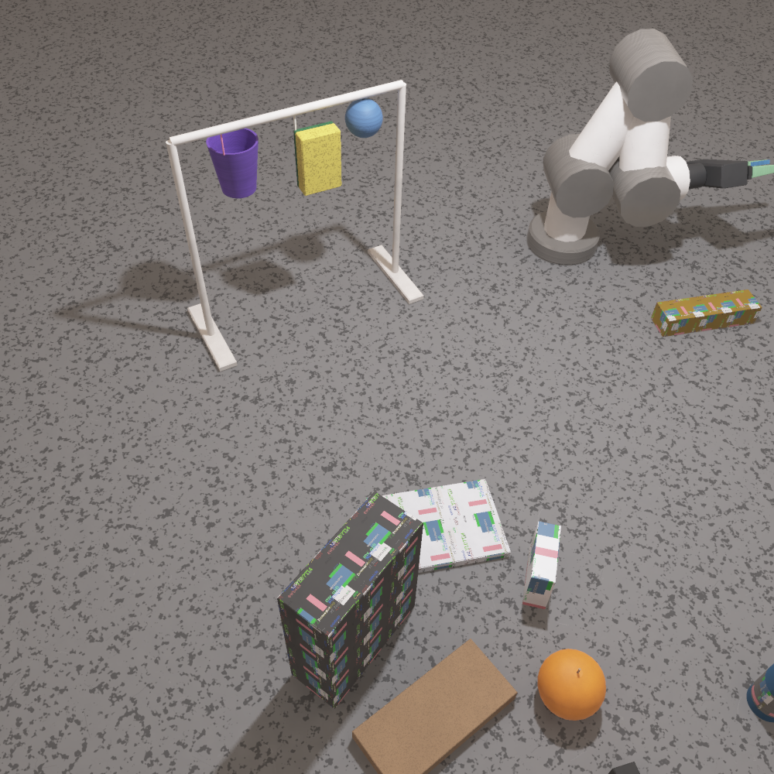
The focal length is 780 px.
Q1. How far into the scene is the sponge located at column 318, row 158, counting from the camera, in millimeters? A rough figure will do. Just the number.
A1. 1137

Q2. how far away is the book located at column 455, row 524 from the camera in this shot
(Unit: millimeters) A rough figure will do. Just the number.
A2. 1076

Q3. Where along the depth axis is the ball located at column 364, row 118, counting from the camera, in millimeters? A rough figure will do. Just the number.
A3. 1134

Q4. Distance of point column 395, row 701 from the lens, in millimeters? A rough figure will do. Just the number.
A4. 906

Q5. Depth order question: does point column 323, row 539 come after point column 484, row 49 going away from the camera? Yes or no?
A5. no

Q6. Find which of the box located at column 542, row 565 and point column 339, row 364 lies farther from the camera.
A6. point column 339, row 364

